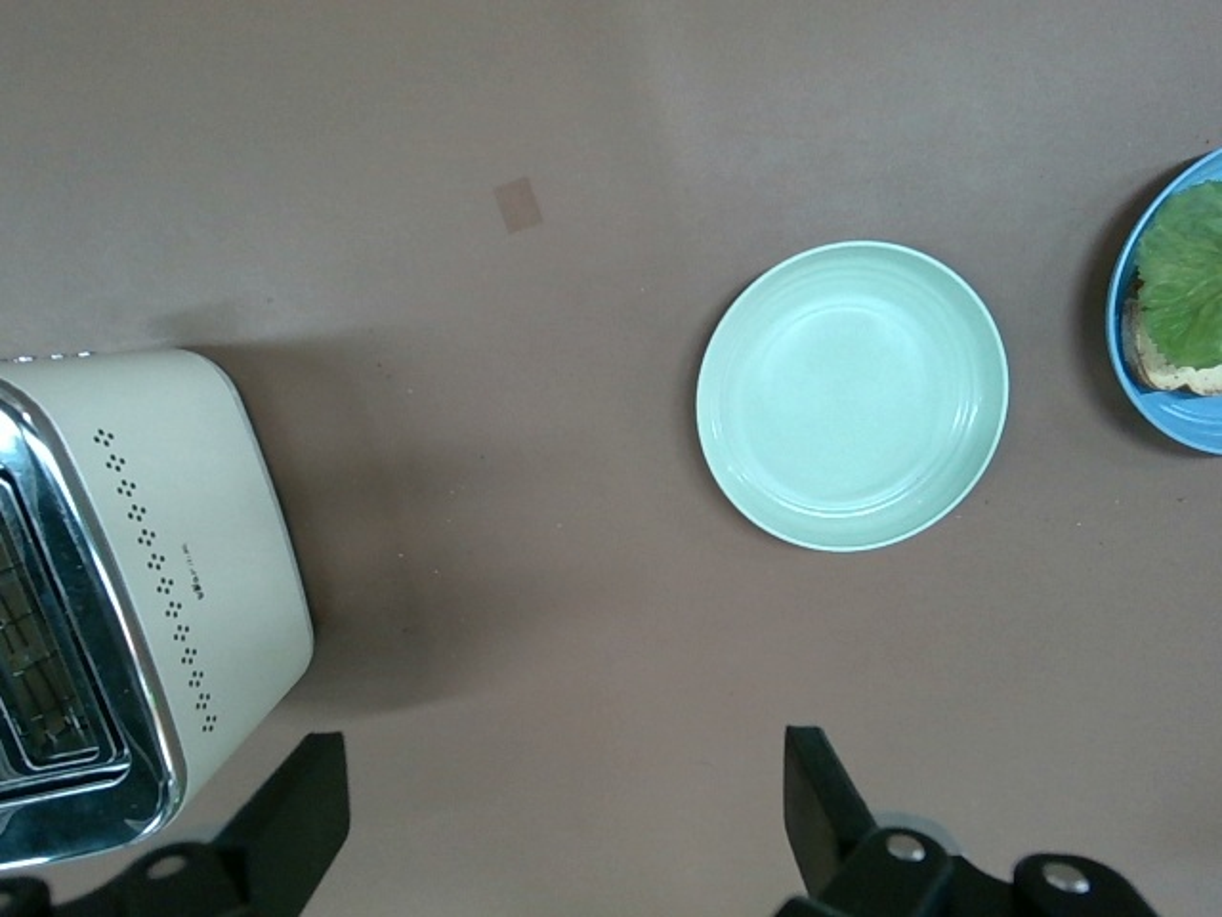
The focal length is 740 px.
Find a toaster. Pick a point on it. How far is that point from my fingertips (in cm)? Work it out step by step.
Where the fingertips would meet: at (570, 746), depth ≈ 16.4 cm
Toaster: at (136, 593), depth ≈ 35.5 cm
Ahead = object depth - fingertip depth = 35.5 - 16.4 = 19.1 cm
Right of the fingertips ≈ -22.2 cm
Down from the fingertips ≈ -0.1 cm
Straight-line distance = √(ahead² + right² + down²) = √(19.1² + (-22.2)² + (-0.1)²) = 29.3 cm
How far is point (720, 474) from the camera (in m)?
0.491
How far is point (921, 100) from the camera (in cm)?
45.4
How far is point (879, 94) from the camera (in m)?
0.454
